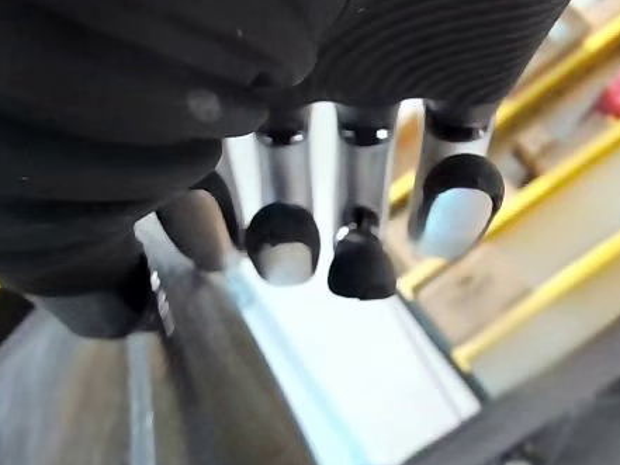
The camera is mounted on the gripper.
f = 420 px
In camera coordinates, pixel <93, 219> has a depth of 63 millimetres.
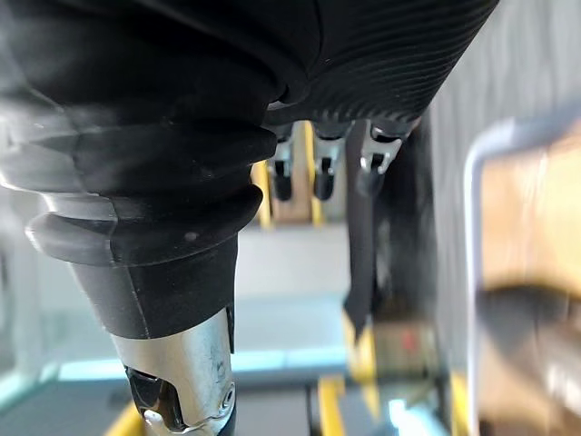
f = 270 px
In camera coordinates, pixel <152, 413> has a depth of 85 millimetres.
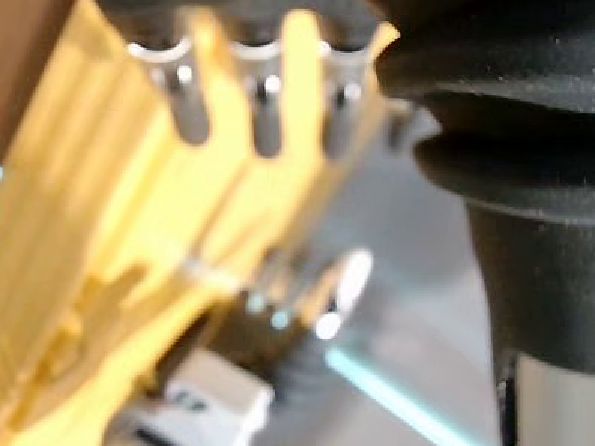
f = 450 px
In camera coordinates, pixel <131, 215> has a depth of 183 millimetres.
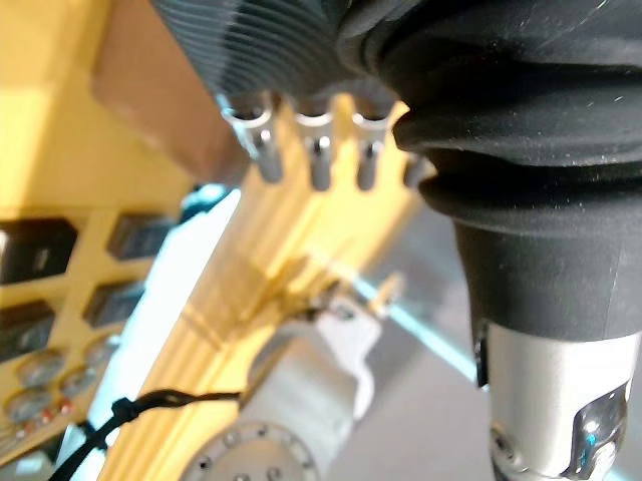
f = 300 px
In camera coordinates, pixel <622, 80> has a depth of 41 millimetres.
